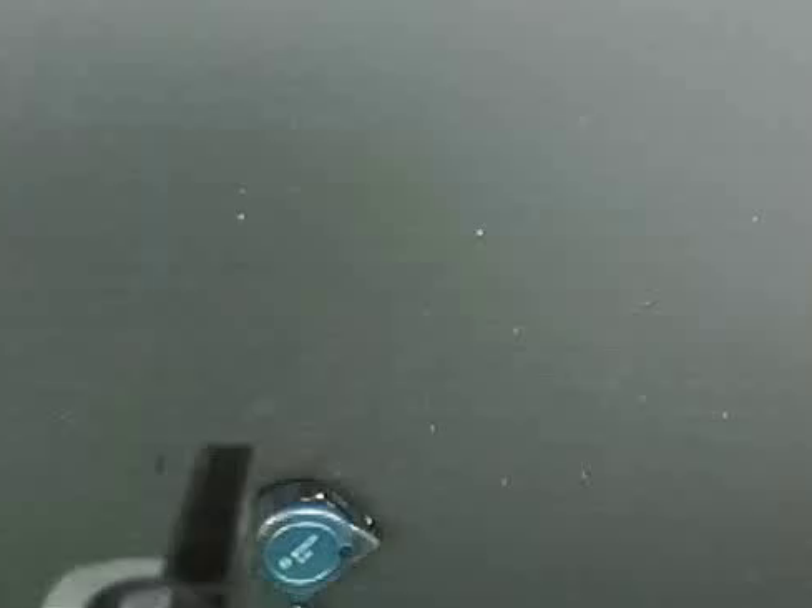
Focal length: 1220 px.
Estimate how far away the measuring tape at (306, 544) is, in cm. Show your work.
True size ≈ 6.6 cm
Edges: (277, 592), (336, 488)
Size in pixels = √((336 - 277)² + (592 - 488)²) = 120 px
Distance = focal length · true size / size in pixels = 1220 · 6.6 / 120 = 67.1 cm
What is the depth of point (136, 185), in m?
0.594
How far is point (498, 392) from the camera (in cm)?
66.5
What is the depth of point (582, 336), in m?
0.654
